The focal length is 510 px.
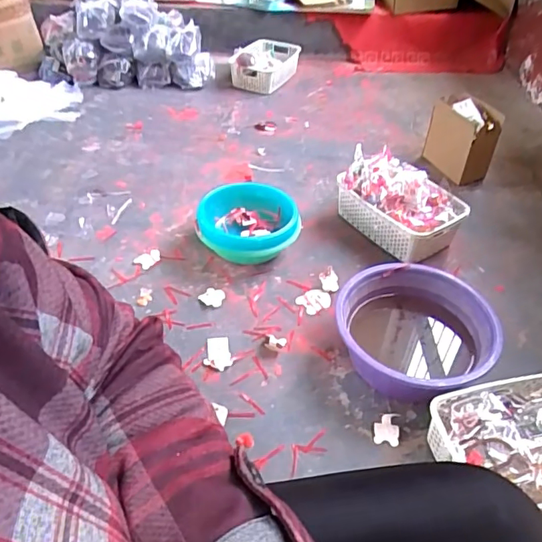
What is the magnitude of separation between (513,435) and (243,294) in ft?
1.916

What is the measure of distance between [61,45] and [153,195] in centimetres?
107.7

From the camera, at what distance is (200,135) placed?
65.20 inches

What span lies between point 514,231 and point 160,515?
1282 mm

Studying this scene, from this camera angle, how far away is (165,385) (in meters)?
0.286

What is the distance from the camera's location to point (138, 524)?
235mm

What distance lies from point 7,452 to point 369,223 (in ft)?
3.633

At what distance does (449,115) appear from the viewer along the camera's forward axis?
4.671 feet

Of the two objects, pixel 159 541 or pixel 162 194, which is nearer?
pixel 159 541

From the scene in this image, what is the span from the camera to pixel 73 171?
1.510 m

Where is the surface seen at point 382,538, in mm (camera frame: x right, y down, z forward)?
(82, 196, 373)

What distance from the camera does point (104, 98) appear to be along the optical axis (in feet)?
6.578

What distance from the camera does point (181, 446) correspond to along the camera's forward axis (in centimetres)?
25.7

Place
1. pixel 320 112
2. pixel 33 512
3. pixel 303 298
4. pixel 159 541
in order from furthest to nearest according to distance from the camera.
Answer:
pixel 320 112 > pixel 303 298 > pixel 159 541 > pixel 33 512

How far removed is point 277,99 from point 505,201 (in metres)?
0.871

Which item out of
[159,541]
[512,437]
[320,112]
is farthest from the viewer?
[320,112]

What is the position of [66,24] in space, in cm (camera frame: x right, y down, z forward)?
(-86.4, -104.2, 215.2)

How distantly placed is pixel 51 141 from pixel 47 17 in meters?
0.984

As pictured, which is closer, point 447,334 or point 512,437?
point 512,437

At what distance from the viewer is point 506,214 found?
4.469ft

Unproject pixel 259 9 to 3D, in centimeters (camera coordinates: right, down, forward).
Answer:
(-4.4, -99.5, 193.5)

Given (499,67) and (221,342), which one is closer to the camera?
(221,342)

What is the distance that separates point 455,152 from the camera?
142.0cm
